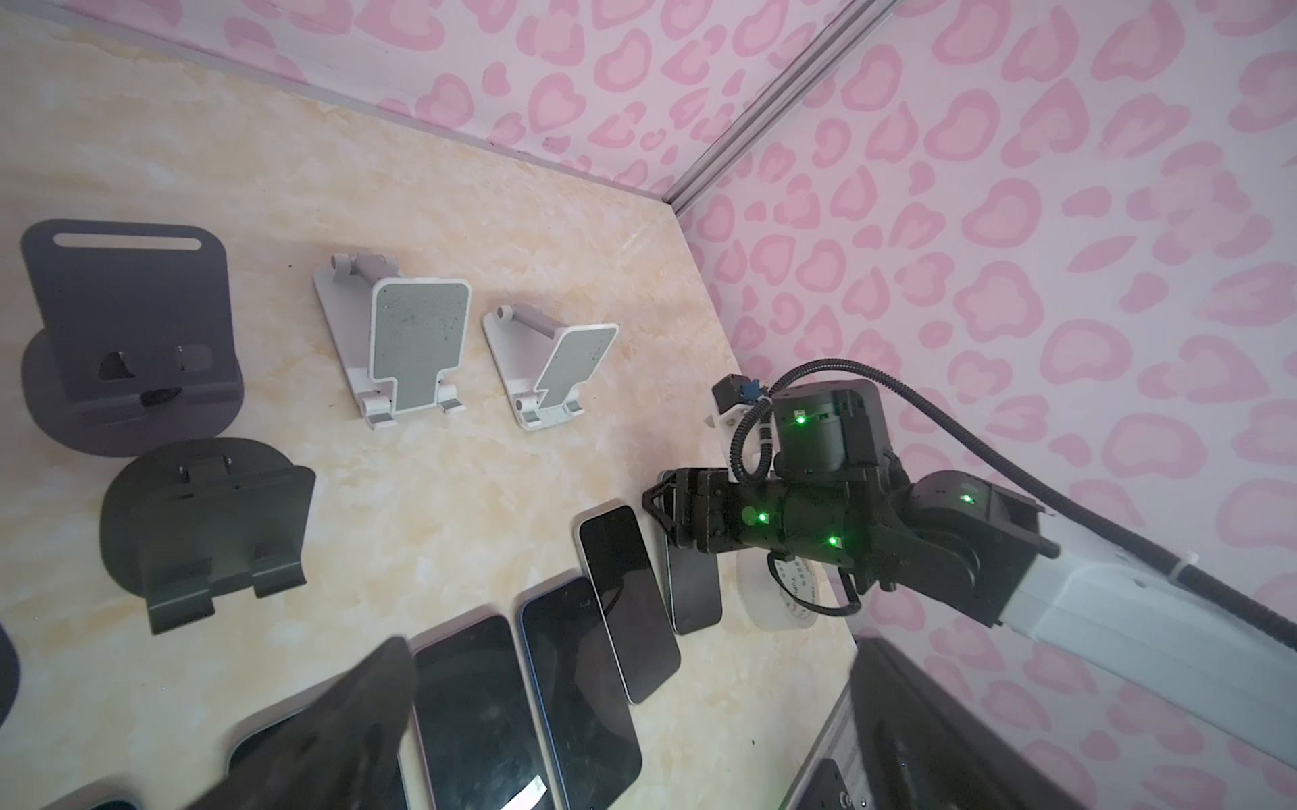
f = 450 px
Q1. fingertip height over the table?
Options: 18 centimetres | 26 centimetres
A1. 26 centimetres

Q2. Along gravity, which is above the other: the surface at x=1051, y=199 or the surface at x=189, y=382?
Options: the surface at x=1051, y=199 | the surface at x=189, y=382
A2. the surface at x=1051, y=199

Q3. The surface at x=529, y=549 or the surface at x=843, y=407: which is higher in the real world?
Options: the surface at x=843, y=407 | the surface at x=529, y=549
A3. the surface at x=843, y=407

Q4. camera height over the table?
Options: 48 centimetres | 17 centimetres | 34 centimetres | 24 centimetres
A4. 34 centimetres

